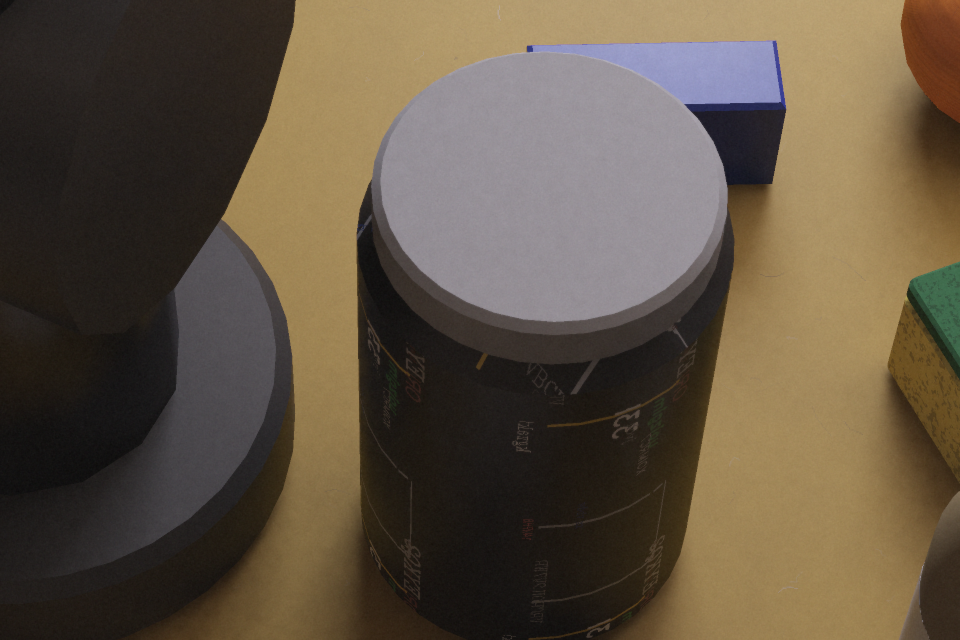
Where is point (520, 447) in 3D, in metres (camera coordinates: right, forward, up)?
(0.009, 0.599, -0.028)

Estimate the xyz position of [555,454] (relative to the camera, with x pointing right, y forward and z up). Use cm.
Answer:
(1.7, 60.1, -3.0)

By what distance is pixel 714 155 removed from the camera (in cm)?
59.5

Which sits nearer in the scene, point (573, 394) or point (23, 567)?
point (573, 394)

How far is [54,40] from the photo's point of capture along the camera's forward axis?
518 millimetres

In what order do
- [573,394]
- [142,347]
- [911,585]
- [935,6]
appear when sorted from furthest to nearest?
[935,6] > [911,585] > [142,347] > [573,394]

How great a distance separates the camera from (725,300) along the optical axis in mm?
601

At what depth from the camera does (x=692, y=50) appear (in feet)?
2.460

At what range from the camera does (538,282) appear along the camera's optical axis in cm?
57.3

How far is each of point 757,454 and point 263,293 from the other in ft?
0.450

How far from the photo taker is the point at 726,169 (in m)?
0.761

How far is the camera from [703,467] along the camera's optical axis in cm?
71.5

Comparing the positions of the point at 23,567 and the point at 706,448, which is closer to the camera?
the point at 23,567

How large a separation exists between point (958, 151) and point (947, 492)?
0.115 m

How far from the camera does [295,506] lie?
705 mm

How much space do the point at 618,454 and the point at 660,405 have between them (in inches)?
0.63

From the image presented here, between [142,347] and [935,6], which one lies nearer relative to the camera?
[142,347]

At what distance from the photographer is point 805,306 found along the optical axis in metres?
0.746

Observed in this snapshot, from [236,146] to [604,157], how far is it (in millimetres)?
82

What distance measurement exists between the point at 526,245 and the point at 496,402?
0.115ft

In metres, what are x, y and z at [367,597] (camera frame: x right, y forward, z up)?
(-0.029, 0.690, -0.071)

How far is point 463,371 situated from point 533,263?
28 mm

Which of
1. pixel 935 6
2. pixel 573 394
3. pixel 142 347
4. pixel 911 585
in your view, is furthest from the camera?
pixel 935 6
